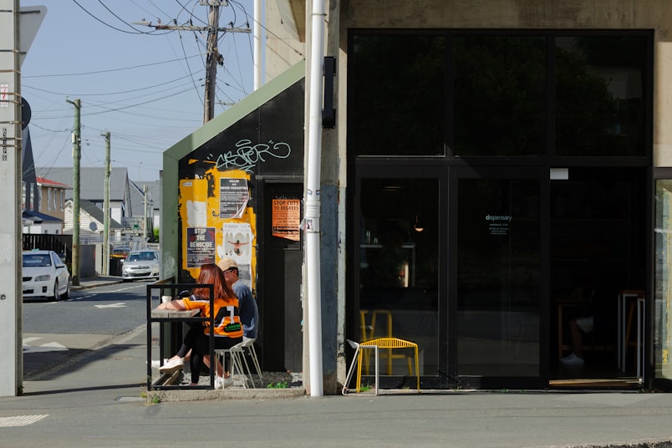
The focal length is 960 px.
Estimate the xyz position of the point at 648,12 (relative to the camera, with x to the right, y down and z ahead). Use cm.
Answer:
(354, -239, 1082)

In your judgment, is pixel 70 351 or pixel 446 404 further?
pixel 70 351

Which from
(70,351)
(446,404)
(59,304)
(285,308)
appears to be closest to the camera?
(446,404)

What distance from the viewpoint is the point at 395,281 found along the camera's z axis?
11.0m

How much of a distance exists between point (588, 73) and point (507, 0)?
126 cm

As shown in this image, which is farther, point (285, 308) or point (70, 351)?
point (70, 351)

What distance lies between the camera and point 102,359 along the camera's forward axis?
15726 millimetres

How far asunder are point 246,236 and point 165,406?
2.70m

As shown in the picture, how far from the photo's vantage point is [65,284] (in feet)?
101

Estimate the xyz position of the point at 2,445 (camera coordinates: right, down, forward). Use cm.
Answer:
(-274, 183, 798)

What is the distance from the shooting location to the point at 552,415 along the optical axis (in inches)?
351

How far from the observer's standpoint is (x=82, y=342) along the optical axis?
18.6 m

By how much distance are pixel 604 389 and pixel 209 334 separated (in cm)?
461

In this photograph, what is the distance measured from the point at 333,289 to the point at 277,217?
184 cm

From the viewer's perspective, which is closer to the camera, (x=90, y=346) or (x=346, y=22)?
(x=346, y=22)

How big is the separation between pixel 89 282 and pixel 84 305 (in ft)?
69.6

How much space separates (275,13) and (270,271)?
8.23 m

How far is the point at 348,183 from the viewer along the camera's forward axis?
430 inches

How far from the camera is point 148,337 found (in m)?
10.3

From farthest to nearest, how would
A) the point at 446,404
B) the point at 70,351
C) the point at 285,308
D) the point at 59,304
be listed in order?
the point at 59,304 > the point at 70,351 > the point at 285,308 > the point at 446,404

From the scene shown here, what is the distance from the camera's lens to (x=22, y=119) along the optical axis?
1114cm

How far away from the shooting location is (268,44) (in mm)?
19297

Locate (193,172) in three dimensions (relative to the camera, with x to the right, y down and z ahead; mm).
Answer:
(-1751, -632, 11849)
